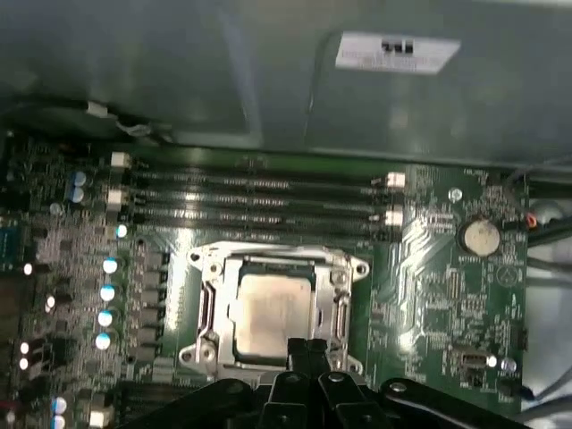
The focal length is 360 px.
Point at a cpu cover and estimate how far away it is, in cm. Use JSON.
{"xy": [268, 260], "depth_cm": 19.7}
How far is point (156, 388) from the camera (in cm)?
19.4
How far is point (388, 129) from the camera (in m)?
0.16
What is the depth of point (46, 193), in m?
0.20
